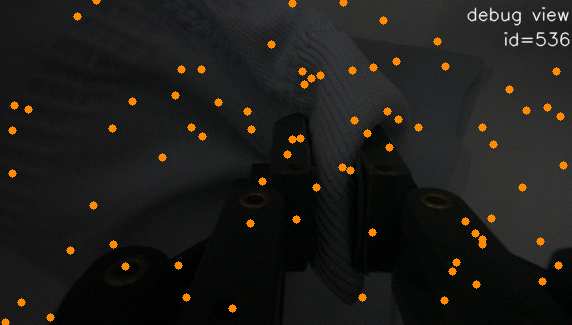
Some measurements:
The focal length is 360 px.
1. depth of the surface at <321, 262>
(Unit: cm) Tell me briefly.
Approximately 9.2 cm.
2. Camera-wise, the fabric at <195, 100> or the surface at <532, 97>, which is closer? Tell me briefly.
Should be the fabric at <195, 100>.
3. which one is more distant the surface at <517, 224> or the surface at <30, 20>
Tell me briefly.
the surface at <517, 224>
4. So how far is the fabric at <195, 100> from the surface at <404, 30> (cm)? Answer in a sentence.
My estimate is 15.4 cm.
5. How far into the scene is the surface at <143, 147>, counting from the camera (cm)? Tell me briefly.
Around 13.3 cm.
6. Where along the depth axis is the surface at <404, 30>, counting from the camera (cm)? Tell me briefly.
Close to 22.1 cm.
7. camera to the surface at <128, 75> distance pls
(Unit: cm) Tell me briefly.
12.3 cm.
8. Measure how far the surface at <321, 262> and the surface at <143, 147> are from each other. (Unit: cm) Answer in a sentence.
I'd say 8.0 cm.
